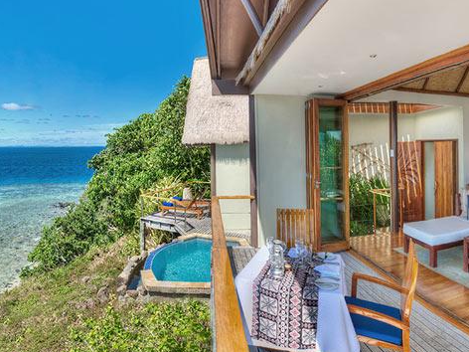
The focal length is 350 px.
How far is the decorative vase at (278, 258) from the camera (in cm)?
279.5
